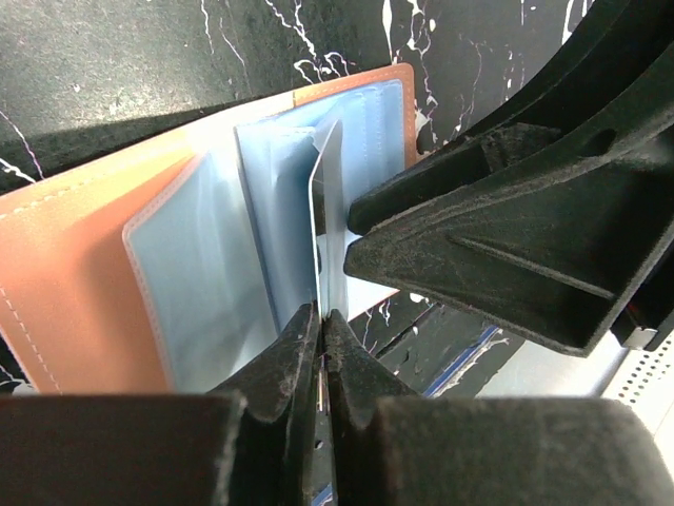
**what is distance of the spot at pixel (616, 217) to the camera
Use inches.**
approximately 5.0 inches

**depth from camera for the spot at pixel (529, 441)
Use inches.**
approximately 1.2 inches

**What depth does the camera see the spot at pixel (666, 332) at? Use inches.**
approximately 5.3 inches

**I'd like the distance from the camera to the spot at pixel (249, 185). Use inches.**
approximately 5.6 inches

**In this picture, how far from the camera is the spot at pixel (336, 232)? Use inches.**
approximately 6.4 inches

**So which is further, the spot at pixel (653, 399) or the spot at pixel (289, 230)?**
the spot at pixel (653, 399)

